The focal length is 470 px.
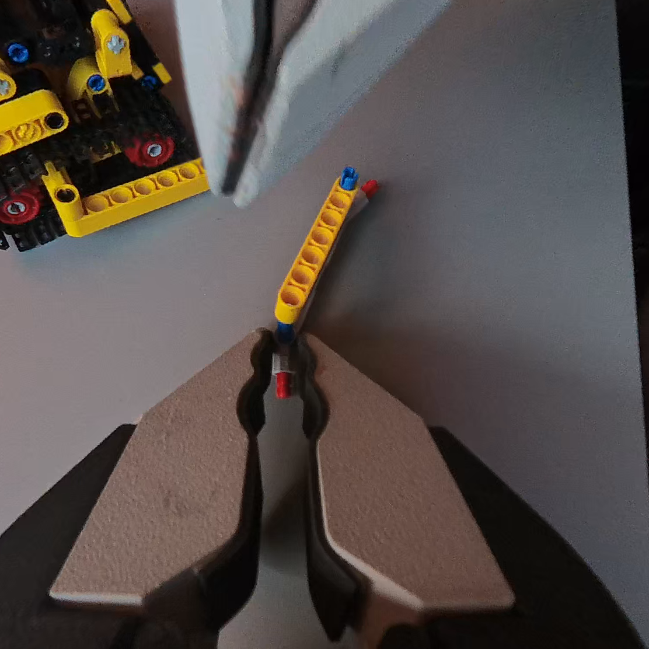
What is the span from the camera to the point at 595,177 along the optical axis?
0.192 metres

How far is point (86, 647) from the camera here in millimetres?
52

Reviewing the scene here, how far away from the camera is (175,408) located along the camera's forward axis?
0.096 m

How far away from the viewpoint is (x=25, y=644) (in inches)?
2.02

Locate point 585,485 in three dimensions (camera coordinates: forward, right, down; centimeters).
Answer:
(14.9, 8.1, 5.2)

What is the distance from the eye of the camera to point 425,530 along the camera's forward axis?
0.072 metres

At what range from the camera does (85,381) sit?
14.2 centimetres

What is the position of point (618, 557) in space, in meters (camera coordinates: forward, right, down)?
(0.142, 0.088, 0.072)

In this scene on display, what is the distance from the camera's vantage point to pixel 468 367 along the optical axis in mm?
159

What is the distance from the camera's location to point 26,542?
0.064 meters

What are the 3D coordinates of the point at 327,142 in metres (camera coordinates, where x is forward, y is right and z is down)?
(0.185, 0.000, -0.065)

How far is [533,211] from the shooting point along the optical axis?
184 millimetres
